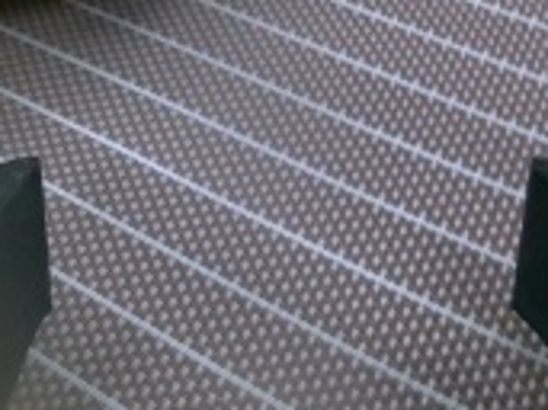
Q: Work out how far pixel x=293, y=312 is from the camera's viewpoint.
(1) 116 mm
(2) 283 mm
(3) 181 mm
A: (1)
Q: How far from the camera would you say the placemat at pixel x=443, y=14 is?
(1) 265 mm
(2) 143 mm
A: (2)
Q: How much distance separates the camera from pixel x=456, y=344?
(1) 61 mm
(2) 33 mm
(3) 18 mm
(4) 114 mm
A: (4)
